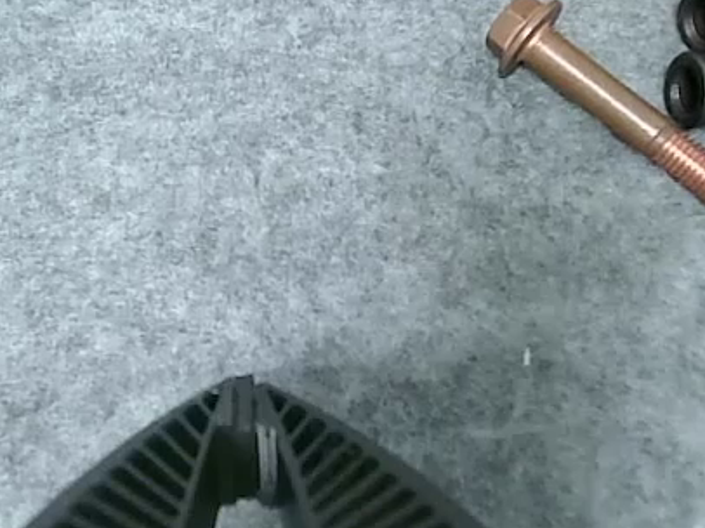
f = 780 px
depth at point column 605, row 426: 6in.
depth at point column 33, row 435: 6in.
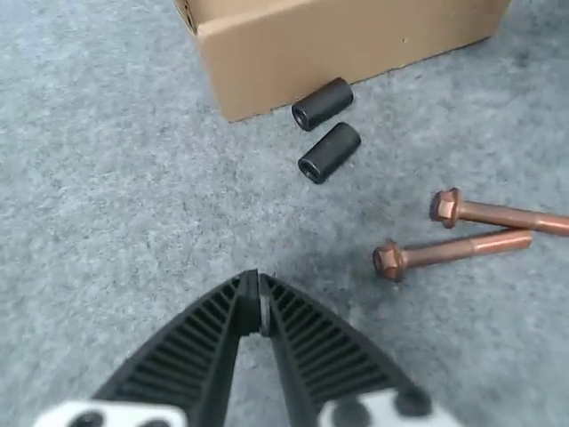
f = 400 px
depth at point column 493, row 293: 7in.
depth at point column 105, row 275: 8in.
